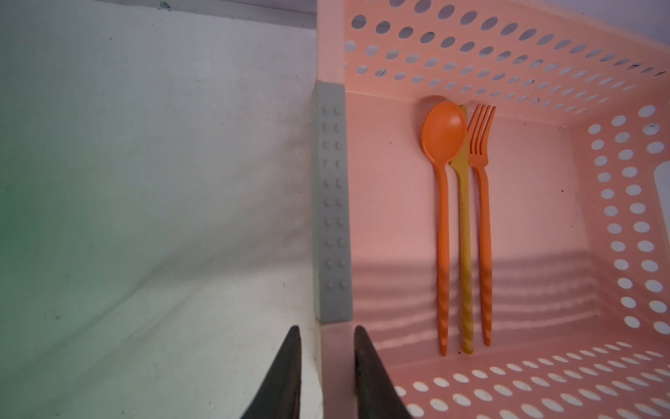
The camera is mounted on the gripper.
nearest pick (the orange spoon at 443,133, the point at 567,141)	orange spoon at 443,133
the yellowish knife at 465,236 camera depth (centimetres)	18.7
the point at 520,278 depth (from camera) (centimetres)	19.8
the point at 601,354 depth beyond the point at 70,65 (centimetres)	3.5
